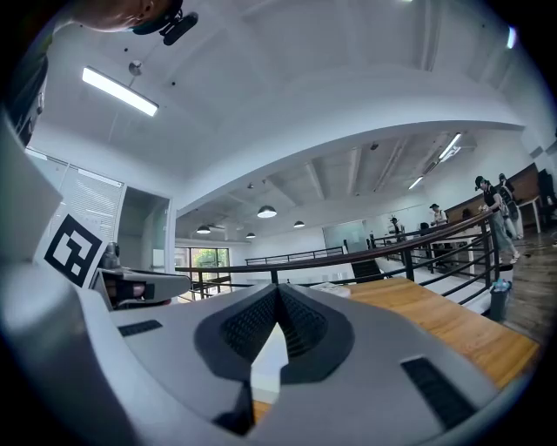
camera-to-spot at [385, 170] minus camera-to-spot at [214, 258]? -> -2.57 m
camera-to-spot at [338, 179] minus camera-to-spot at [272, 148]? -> 3.33 m
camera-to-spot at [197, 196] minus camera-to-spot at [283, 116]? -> 0.46 m
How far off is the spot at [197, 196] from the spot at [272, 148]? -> 1.50 m
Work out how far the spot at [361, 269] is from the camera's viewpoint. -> 4.87 m
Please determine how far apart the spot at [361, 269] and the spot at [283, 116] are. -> 6.01 m
